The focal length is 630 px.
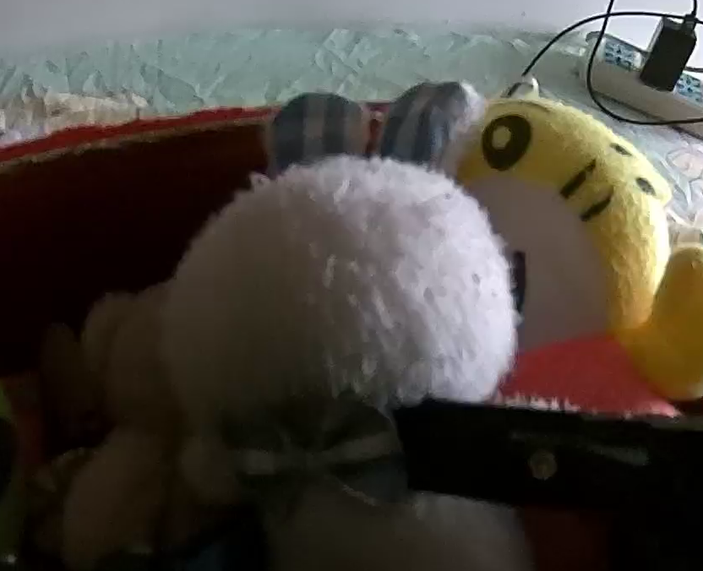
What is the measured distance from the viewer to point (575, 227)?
15.9cm

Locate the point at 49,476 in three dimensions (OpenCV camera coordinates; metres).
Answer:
(-0.089, 0.051, 0.160)

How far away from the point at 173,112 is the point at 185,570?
1.320 ft

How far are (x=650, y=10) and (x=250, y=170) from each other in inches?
25.78

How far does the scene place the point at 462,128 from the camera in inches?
6.86

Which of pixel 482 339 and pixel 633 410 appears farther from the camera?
pixel 633 410

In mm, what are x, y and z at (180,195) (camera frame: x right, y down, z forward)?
(-60, -32, 212)

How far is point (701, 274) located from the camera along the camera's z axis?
14.1 cm

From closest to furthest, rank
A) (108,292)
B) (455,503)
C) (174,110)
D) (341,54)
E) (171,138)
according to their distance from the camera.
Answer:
(455,503)
(171,138)
(108,292)
(174,110)
(341,54)

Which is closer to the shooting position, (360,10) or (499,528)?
(499,528)

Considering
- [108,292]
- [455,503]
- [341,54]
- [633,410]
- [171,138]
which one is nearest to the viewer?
[455,503]

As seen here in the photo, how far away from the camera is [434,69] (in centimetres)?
55.1

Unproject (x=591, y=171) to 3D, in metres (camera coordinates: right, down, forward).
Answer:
(0.064, -0.032, 0.161)

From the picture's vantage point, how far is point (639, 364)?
152 millimetres

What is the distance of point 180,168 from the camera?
204mm

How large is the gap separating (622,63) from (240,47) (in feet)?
1.212

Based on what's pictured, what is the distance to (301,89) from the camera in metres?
0.489

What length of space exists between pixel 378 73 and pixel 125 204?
1.227 ft

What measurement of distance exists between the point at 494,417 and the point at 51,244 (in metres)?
0.170

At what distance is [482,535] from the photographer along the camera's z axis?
105 mm

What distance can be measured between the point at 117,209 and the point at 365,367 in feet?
0.447

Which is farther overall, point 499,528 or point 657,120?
point 657,120

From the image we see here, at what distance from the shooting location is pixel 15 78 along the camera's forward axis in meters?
0.463
